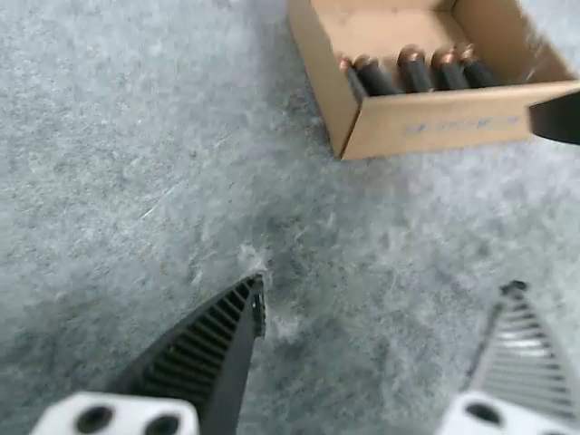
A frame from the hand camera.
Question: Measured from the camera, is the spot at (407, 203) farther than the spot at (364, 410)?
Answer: yes

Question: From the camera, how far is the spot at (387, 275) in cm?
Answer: about 23.0 cm

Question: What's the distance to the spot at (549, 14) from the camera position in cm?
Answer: about 38.8 cm

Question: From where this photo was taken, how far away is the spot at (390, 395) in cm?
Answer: about 19.8 cm

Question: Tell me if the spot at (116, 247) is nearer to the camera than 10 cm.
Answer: no

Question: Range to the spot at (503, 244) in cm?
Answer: about 24.9 cm

